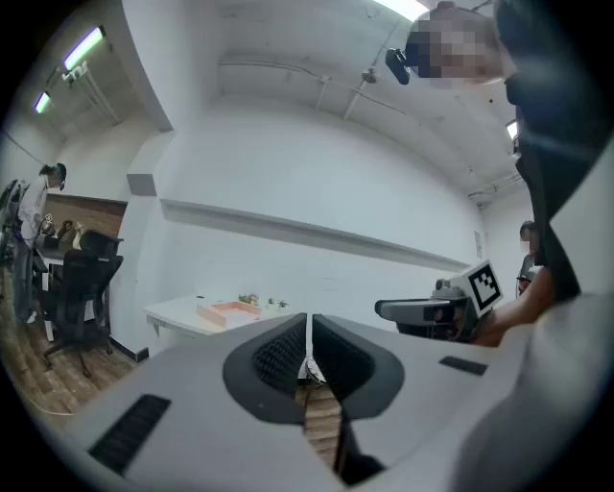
Okay, the spot at (409, 151) versus the spot at (255, 114): which one's closer to the camera? Answer in a sentence.
The closer one is the spot at (255, 114).
How far off is the spot at (323, 252) from whoever took this picture? Answer in a sentence.
The spot at (323, 252) sits about 4 feet away.
The spot at (251, 284) to the spot at (323, 252), how far? Tell me briefly.
Straight line: 2 feet.
Which sits further from the lens, the spot at (342, 186) or the spot at (251, 284)? Tell me briefly.
The spot at (342, 186).
